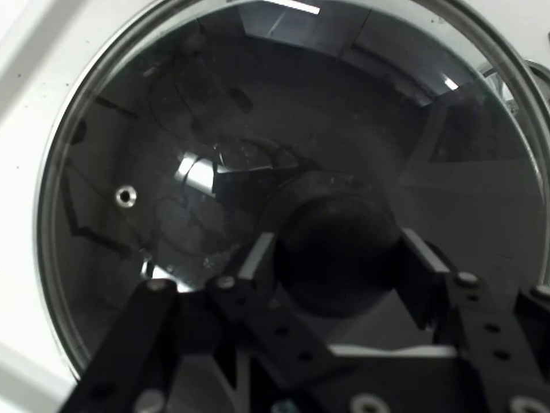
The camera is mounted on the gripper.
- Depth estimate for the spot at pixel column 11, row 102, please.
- ~27.7 cm
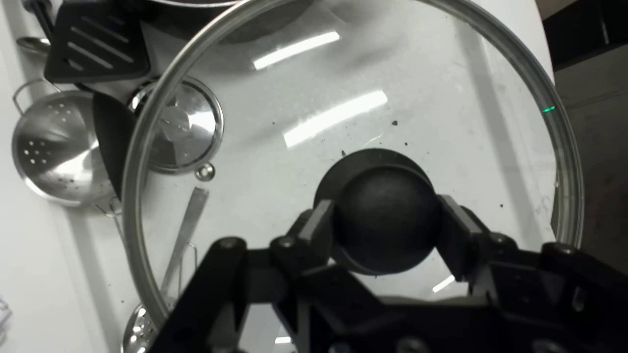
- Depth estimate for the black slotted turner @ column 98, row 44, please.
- ~34.2 cm
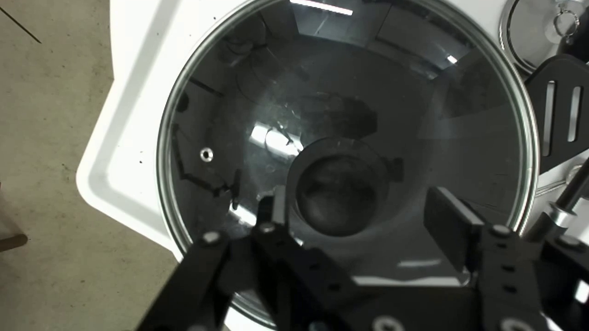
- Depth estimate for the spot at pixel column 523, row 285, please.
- ~8.3 cm
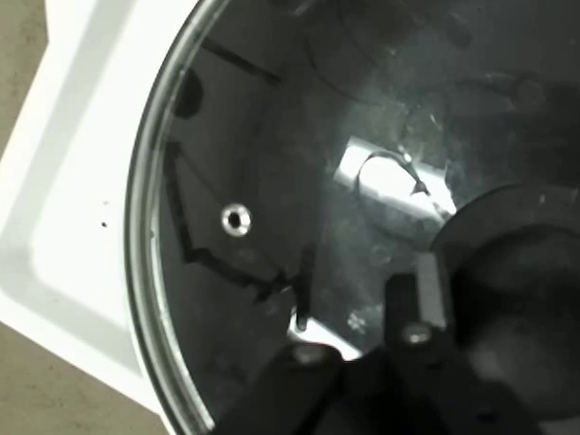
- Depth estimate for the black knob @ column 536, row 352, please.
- ~15.2 cm
